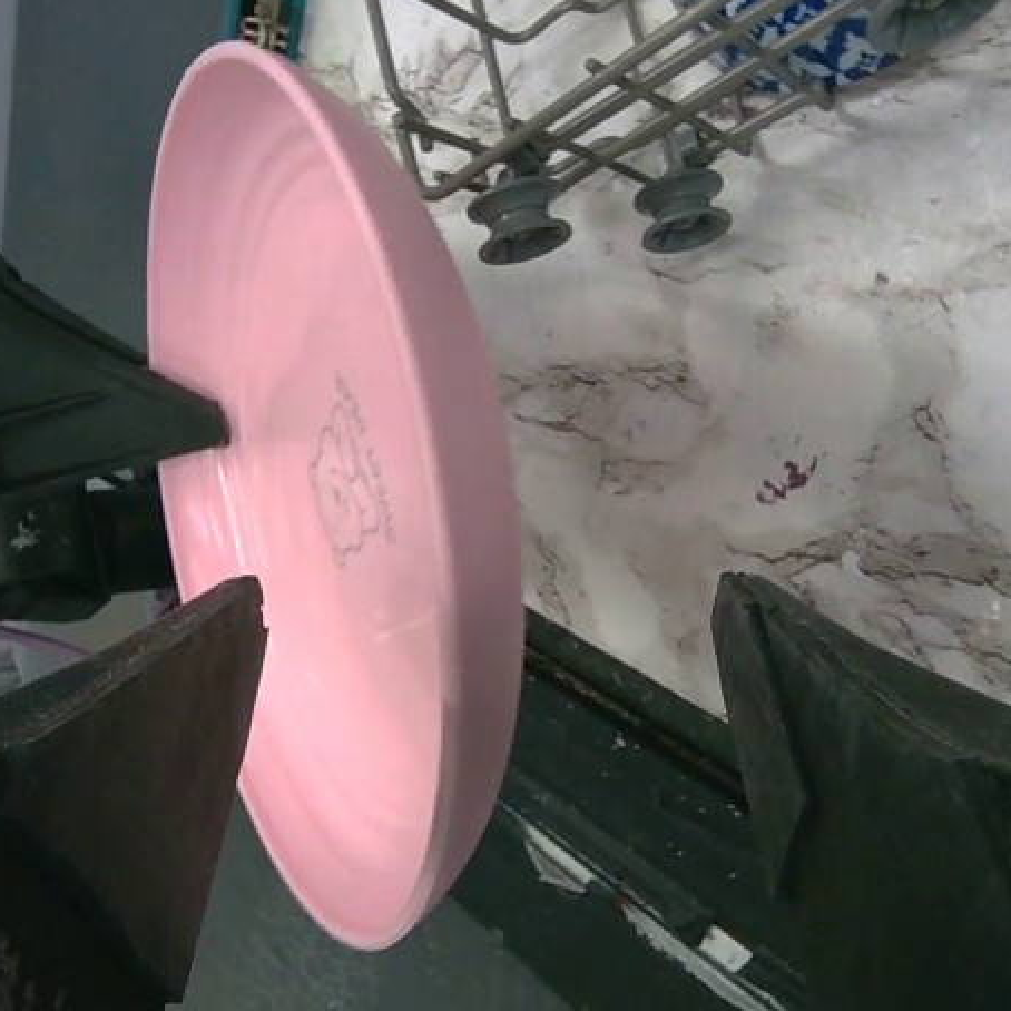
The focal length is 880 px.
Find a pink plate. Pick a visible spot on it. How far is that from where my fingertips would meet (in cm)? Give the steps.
Where the fingertips would meet: at (493, 597), depth ~ 14.9 cm
Pink plate: at (310, 308), depth ~ 21.5 cm
Forward = object depth - fingertip depth = 21.5 - 14.9 = 6.6 cm
Right of the fingertips ~ -4.8 cm
Down from the fingertips ~ -6.2 cm
Straight-line distance = sqrt(forward**2 + right**2 + down**2) = sqrt(6.6**2 + (-4.8)**2 + (-6.2)**2) = 10.2 cm
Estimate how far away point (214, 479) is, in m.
0.279
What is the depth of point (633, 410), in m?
0.336
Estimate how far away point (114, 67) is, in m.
0.515
